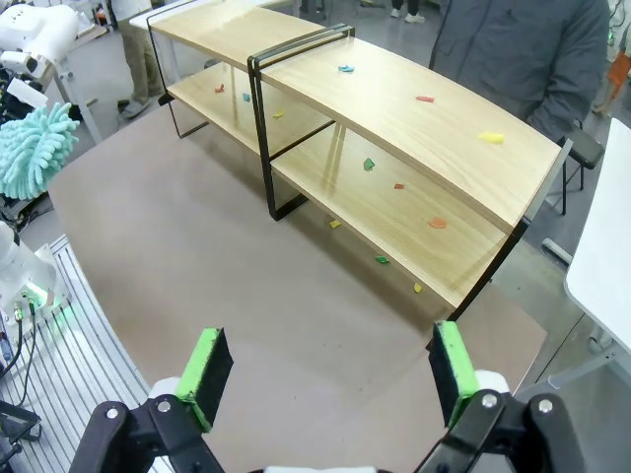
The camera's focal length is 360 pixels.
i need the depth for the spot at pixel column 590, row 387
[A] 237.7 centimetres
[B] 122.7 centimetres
[B]
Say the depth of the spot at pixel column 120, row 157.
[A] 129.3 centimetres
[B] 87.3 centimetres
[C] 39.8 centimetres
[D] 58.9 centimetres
[B]
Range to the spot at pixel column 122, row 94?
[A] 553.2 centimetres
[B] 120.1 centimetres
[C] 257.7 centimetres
[C]
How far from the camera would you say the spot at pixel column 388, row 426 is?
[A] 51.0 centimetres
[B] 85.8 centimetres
[A]
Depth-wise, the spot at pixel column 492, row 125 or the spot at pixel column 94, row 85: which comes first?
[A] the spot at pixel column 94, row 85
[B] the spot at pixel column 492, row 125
[B]
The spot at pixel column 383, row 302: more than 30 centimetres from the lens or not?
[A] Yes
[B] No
[A]
